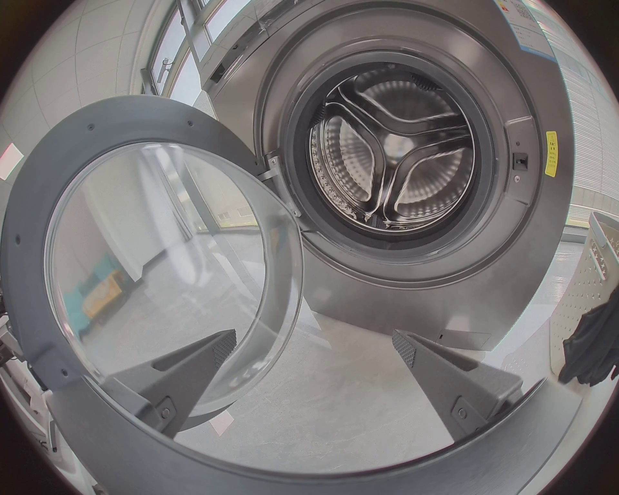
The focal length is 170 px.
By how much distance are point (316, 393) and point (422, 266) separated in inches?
16.60

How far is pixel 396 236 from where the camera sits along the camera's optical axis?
0.992 feet

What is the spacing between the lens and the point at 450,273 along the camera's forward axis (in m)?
0.22

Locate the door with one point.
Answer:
(129, 257)

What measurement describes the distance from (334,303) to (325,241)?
216 mm

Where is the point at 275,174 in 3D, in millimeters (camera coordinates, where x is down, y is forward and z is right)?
(-136, 293, -63)

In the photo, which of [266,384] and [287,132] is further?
[266,384]

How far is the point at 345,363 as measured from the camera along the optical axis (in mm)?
420

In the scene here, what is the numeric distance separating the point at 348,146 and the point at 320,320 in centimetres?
59.3

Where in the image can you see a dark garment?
(593,347)

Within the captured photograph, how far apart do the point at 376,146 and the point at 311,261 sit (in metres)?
0.36

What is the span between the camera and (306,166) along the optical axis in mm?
300

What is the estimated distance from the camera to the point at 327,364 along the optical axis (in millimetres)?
432

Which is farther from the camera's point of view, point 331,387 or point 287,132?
point 331,387

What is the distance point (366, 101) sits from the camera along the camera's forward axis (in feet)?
1.15

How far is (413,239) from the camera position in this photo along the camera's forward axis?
275 millimetres

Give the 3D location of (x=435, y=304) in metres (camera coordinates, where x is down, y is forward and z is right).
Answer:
(0.112, 0.271, 0.245)

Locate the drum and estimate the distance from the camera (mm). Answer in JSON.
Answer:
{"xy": [393, 149], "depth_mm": 385}

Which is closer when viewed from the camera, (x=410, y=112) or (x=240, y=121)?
(x=240, y=121)

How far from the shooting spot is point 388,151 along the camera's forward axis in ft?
1.30
